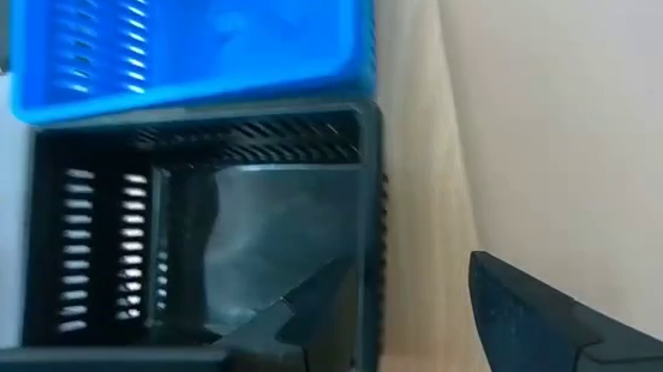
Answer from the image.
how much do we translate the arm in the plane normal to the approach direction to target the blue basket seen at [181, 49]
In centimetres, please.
left 12.9 cm, up 6.1 cm
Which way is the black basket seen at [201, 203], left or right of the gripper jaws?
left
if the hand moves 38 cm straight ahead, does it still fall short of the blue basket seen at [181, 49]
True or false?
false
